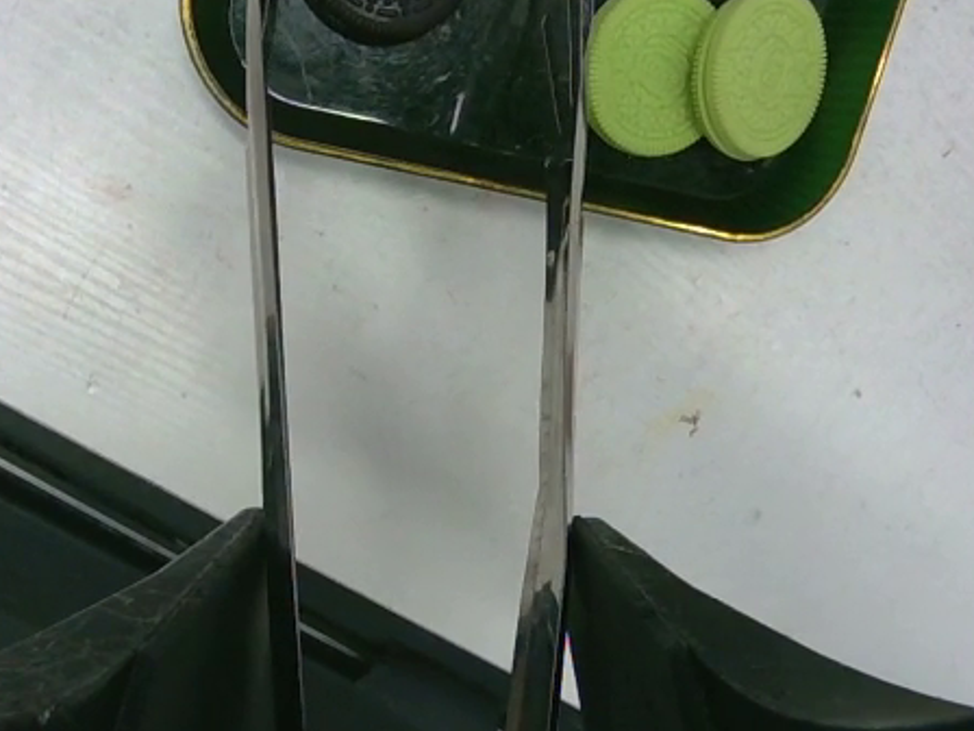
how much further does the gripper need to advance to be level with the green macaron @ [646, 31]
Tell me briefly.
Estimated 142 mm.
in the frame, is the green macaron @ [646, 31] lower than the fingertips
No.
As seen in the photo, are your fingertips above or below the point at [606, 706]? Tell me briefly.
In the photo, the fingertips are above the point at [606, 706].
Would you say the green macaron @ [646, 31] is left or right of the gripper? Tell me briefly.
Hmm, right.
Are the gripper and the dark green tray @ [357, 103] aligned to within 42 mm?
yes
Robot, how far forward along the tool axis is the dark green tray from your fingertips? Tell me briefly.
128 mm more.
